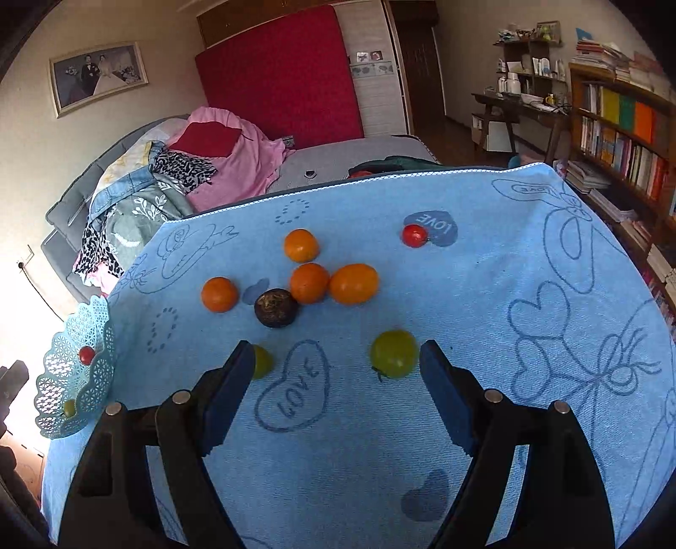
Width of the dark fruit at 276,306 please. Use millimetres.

Looks like 37 millimetres.

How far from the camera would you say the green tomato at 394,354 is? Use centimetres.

Around 16.3 centimetres.

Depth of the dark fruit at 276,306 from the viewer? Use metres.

Roughly 0.225 metres.

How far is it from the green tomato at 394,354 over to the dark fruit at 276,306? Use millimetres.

~113 millimetres

